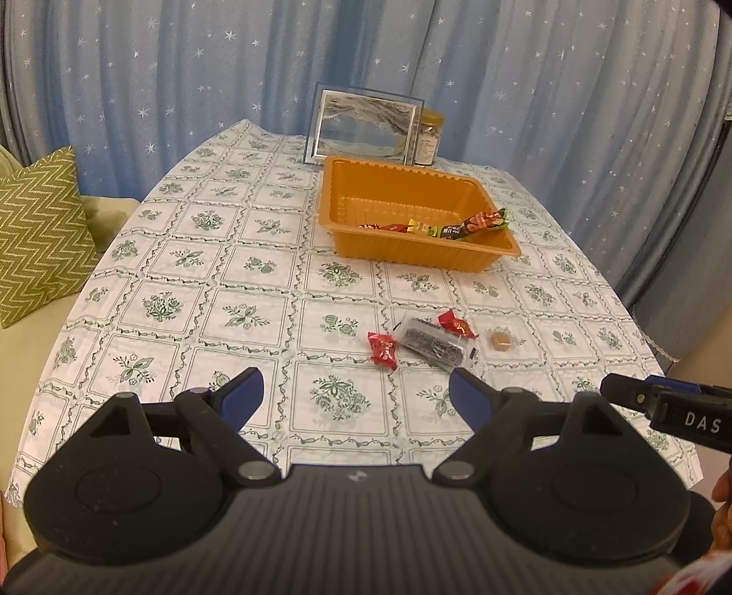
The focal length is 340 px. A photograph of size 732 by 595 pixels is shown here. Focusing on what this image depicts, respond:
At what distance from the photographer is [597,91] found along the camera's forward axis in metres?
0.728

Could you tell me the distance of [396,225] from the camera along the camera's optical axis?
0.438 meters

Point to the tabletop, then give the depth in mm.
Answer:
[184, 292], 357 mm

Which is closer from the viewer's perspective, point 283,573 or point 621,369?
point 283,573

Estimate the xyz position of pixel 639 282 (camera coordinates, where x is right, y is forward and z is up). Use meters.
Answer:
(1.231, 1.103, 0.029)

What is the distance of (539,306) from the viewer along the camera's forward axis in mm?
441

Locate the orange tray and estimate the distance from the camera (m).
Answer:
(415, 256), 0.442 m

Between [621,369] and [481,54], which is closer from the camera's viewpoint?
[621,369]

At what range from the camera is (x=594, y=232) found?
1155 millimetres

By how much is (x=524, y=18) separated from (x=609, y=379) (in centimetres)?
91.7

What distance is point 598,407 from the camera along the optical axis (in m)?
0.073

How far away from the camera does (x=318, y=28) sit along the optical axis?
2.144 ft

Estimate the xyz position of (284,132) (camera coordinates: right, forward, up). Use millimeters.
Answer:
(-191, 828, 418)

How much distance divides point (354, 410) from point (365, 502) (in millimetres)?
247

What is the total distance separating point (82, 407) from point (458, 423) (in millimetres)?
356

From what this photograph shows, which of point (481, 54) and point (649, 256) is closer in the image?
point (481, 54)

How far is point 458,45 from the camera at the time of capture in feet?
2.295

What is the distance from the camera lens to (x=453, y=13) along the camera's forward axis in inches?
24.01
